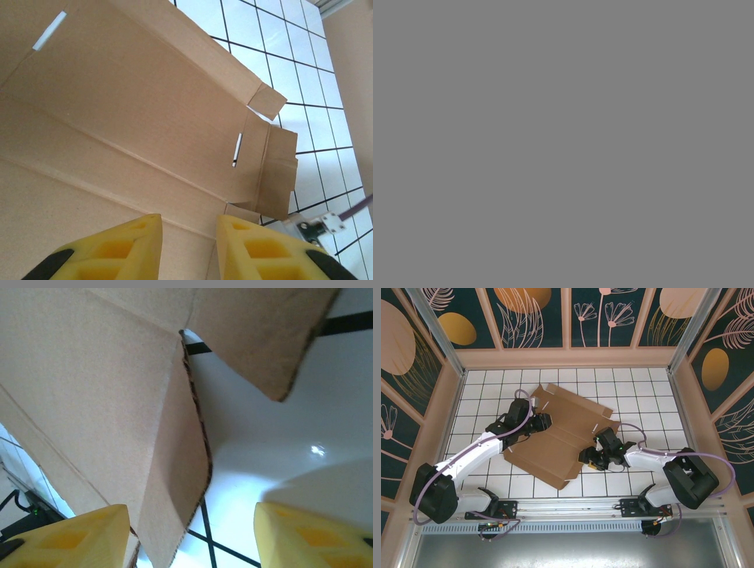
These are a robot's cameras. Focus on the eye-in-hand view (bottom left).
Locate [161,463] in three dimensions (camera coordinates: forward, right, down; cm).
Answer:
(12.3, -1.3, 1.8)

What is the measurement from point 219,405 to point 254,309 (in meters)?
0.034

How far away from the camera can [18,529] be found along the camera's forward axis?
1.181 ft

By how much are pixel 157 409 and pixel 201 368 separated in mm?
33

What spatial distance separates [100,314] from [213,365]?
68 mm

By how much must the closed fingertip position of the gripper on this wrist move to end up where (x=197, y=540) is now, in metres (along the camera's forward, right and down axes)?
(0.038, 0.004, 0.028)

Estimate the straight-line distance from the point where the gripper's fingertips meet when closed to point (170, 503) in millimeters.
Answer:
41

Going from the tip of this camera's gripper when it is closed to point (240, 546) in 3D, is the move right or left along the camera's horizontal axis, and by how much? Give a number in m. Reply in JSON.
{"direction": "right", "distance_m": 0.024}

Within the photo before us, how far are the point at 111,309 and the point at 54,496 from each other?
0.321 meters

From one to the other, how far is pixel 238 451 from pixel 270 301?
0.166ft

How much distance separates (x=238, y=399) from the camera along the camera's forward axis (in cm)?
8.0

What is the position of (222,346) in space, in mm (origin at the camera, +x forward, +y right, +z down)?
(75, 12, -27)

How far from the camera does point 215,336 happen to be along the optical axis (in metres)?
0.075

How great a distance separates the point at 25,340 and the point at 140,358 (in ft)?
0.448

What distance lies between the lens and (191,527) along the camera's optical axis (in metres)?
0.130

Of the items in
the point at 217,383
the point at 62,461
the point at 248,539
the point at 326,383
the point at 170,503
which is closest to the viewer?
the point at 326,383

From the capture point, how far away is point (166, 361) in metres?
0.094

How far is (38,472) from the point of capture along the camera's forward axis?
33.7 centimetres

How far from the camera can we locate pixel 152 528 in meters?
0.160

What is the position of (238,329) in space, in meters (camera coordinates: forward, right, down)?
(0.069, 0.016, -0.030)

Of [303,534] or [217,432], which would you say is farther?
[217,432]

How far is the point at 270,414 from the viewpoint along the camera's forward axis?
7.4 cm

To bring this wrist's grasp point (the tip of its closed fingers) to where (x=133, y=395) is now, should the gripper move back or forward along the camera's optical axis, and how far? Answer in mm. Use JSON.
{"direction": "forward", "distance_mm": 24}

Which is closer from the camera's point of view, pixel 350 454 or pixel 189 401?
pixel 350 454

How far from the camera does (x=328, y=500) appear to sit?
72 mm

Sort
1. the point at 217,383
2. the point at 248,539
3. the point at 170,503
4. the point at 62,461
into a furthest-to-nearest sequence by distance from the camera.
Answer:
1. the point at 62,461
2. the point at 170,503
3. the point at 248,539
4. the point at 217,383

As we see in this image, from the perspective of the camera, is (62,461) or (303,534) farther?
(62,461)
